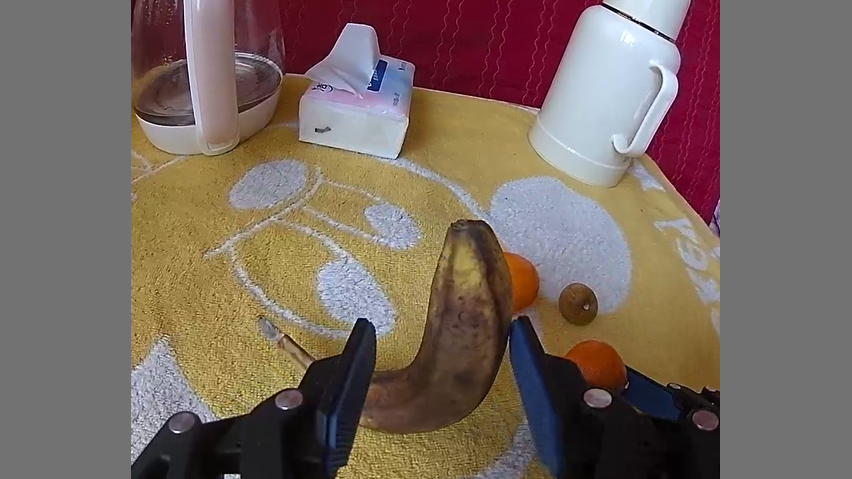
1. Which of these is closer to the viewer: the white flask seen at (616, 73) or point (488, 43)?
The white flask seen at (616, 73).
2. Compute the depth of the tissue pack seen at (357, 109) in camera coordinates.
28.9 cm.
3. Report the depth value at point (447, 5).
62.6 cm.
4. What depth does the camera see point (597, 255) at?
28.8 cm.
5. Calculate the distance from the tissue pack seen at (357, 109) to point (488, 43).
52.0 cm.
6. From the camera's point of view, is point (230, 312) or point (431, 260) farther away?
Point (431, 260).
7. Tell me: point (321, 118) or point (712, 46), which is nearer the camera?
Point (321, 118).
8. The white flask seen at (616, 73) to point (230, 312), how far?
36.9 cm.
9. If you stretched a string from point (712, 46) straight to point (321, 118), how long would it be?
107.5 cm.
